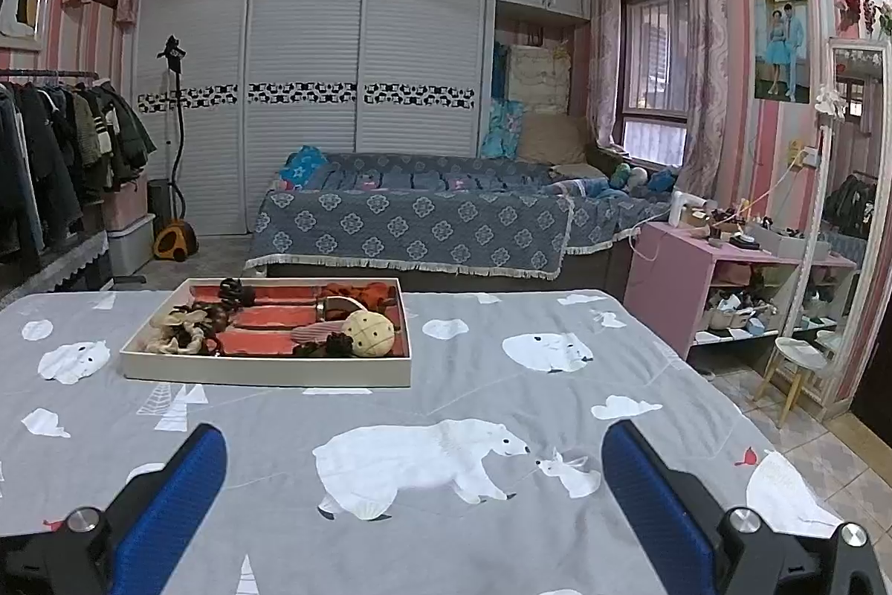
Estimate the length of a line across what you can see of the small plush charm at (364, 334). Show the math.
Actual span ≈ 5.7 cm
Opposite edges: (344, 334), (395, 334)
Span in the image = 395 - 344 = 51 px
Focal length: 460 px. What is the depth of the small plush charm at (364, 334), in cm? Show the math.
Distance = focal length · actual span / span in the image = 460 · 5.7 / 51 = 51.4 cm
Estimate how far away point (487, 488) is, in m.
0.333
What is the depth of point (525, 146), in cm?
369.6
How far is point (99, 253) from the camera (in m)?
2.279
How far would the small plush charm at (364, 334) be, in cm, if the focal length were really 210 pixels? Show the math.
Distance = focal length · actual span / span in the image = 210 · 5.7 / 51 = 23.5 cm
